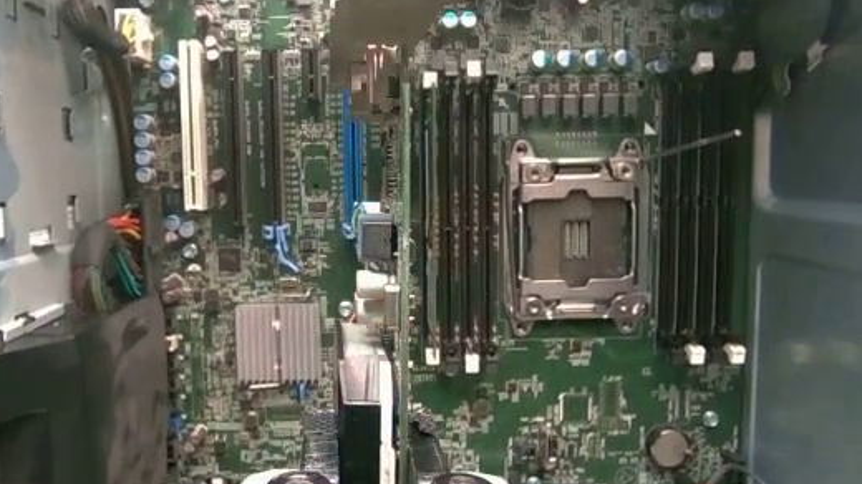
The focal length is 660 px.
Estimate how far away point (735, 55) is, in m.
0.33
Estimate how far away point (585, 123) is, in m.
0.34
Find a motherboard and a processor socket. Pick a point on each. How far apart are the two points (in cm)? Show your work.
Motherboard: pixel (574, 176), depth ≈ 33.5 cm
Processor socket: pixel (577, 226), depth ≈ 34.0 cm
Offset across the image ≈ 2.6 cm
Depth offset = 34.0 − 33.5 = 0.5 cm
Straight-line distance = √(offset across the image² + depth offset²) = √(2.6² + 0.5²) = 2.6 cm
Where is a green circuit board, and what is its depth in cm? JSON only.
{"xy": [581, 388], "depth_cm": 34.9}
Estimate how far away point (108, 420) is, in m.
0.26
